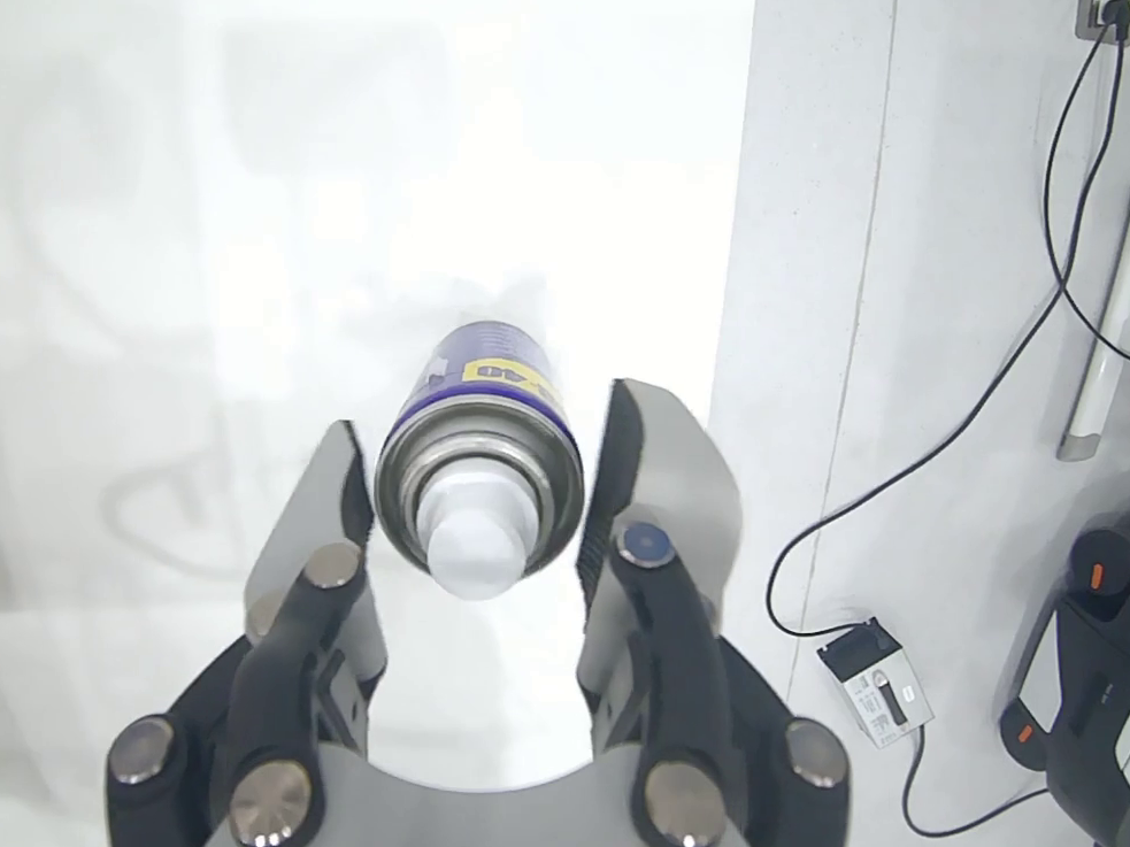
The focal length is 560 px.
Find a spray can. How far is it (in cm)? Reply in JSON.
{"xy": [477, 490], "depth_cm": 9.5}
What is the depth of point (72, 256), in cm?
17.5
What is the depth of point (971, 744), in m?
1.105
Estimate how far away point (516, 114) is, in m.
0.167
